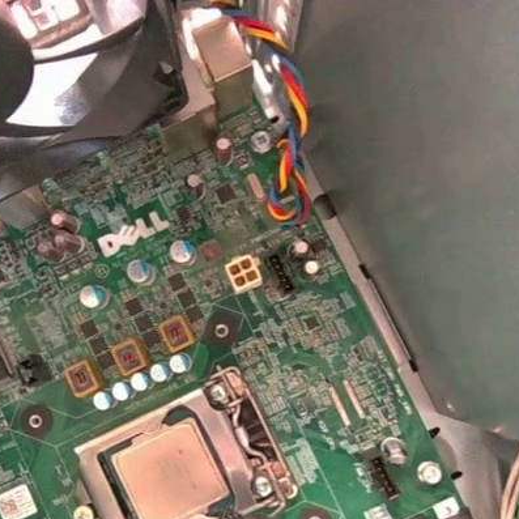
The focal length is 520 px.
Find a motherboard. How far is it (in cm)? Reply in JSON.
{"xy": [340, 340], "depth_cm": 18.7}
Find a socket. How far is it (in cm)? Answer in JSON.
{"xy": [243, 420], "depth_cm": 18.4}
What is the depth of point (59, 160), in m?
0.140
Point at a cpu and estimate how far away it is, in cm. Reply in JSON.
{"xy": [169, 473], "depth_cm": 18.0}
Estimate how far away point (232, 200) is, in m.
0.191
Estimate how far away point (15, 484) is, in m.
0.189
